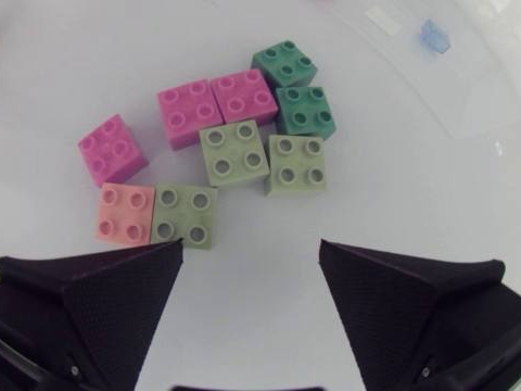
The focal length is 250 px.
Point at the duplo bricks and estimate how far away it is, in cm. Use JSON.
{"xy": [232, 152], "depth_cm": 12.6}
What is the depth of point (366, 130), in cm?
16.4
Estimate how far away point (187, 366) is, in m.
0.115
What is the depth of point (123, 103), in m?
0.144
